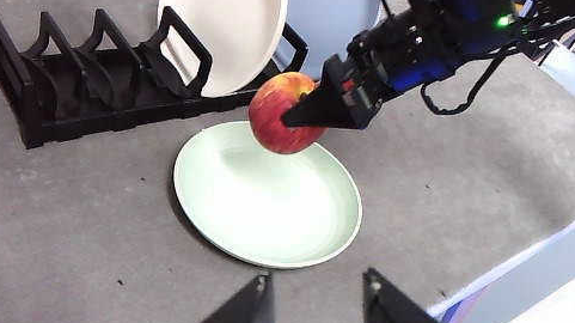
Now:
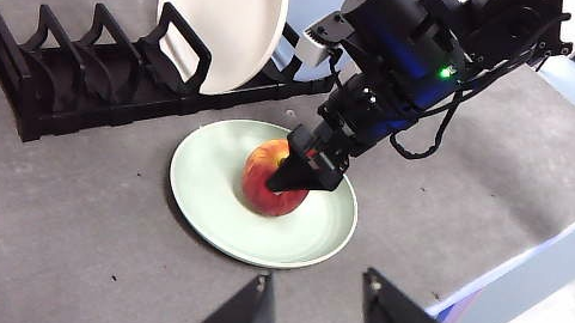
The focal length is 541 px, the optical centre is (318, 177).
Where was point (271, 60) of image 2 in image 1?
[272, 61]
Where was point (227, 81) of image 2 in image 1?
[229, 83]
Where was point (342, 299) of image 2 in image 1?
[348, 298]
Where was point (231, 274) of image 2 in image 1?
[235, 276]
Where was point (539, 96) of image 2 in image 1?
[542, 90]
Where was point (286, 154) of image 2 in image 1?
moved
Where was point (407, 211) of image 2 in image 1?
[411, 208]
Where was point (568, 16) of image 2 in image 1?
moved
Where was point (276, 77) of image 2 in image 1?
hidden
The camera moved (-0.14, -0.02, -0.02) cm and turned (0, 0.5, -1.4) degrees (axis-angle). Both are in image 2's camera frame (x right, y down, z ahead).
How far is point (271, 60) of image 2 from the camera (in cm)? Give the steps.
Same point in image 1: (272, 61)
Lens distortion: small
Without the rotation = (272, 61) rotated by (0, -0.5, 1.4) degrees = (270, 60)
Shift in x = 270 − 271 = -1 px, too small to triangulate
Depth ≈ 71.6 cm
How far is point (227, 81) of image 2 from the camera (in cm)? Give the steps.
Same point in image 1: (229, 83)
Lens distortion: small
Without the rotation = (229, 83) rotated by (0, -0.5, 1.4) degrees = (226, 81)
Shift in x = 226 − 227 = -1 px, too small to triangulate
Depth ≈ 61.6 cm
